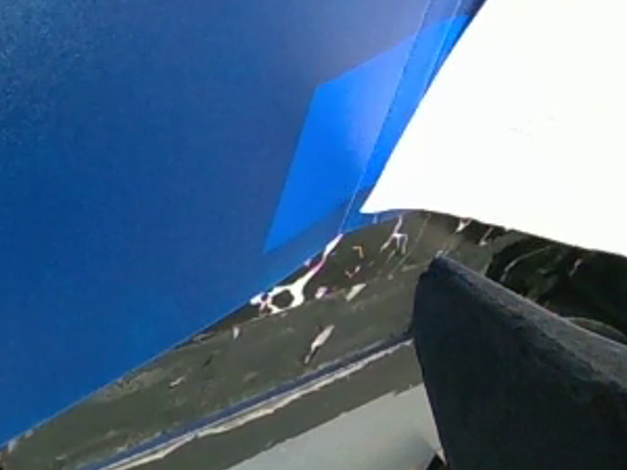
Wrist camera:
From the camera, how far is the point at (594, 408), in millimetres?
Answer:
97
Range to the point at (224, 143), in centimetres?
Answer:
26.1
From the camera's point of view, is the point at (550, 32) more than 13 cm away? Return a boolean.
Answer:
true
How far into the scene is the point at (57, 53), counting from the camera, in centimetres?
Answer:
19.4
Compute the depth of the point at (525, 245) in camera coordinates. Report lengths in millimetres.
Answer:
530
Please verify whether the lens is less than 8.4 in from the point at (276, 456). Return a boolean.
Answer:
false
